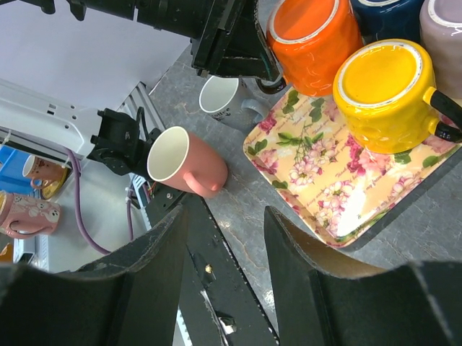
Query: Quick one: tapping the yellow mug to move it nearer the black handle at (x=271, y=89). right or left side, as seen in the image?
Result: right
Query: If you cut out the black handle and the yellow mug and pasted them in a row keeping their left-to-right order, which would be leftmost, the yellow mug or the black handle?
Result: the black handle
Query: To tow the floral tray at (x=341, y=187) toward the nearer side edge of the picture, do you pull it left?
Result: no
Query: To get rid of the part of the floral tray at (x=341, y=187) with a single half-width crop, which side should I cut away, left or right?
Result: right
